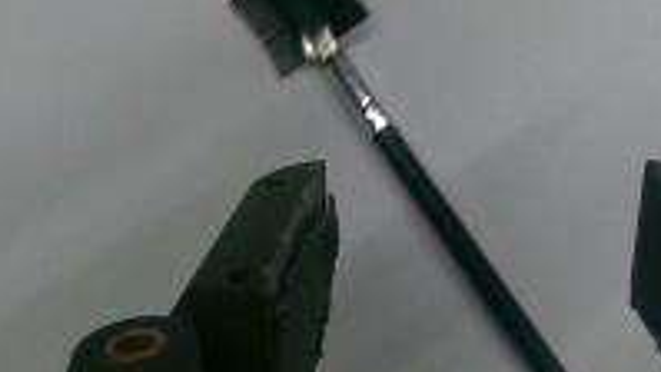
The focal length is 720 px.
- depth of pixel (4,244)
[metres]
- About 0.169 m from the camera.
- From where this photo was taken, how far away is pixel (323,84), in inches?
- Roughly 6.8 in.
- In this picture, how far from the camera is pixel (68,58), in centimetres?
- It's 17.9 cm away.
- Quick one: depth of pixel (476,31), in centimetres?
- Close to 17.1 cm.
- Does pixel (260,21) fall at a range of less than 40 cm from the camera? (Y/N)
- Y
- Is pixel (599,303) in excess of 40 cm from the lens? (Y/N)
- N
